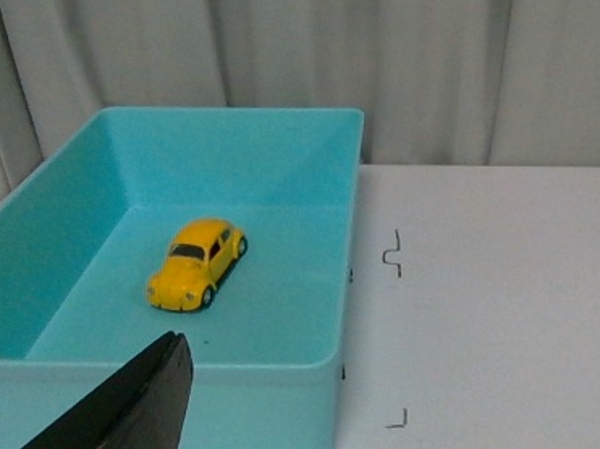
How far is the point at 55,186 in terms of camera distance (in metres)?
0.52

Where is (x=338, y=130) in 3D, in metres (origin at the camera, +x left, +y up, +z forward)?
(-0.035, 0.083, 0.566)

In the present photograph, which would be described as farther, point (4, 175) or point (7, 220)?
point (4, 175)

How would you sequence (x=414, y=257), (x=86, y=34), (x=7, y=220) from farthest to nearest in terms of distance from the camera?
(x=86, y=34), (x=414, y=257), (x=7, y=220)

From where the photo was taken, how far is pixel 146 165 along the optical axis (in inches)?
24.26

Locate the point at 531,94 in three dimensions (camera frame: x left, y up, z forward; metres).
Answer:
(-0.220, 0.124, 0.591)

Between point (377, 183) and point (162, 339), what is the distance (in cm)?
57.8

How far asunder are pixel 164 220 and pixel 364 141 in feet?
0.68

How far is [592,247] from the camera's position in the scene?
54.6 centimetres

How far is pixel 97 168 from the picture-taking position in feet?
1.90

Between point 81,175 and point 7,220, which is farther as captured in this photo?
point 81,175

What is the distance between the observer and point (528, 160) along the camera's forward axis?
0.64 m

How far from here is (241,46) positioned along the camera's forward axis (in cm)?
60.6

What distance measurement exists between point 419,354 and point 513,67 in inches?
11.49

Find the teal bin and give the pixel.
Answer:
[266, 415]

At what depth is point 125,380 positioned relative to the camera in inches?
3.48

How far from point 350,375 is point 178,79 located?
332mm

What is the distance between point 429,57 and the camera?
584 millimetres
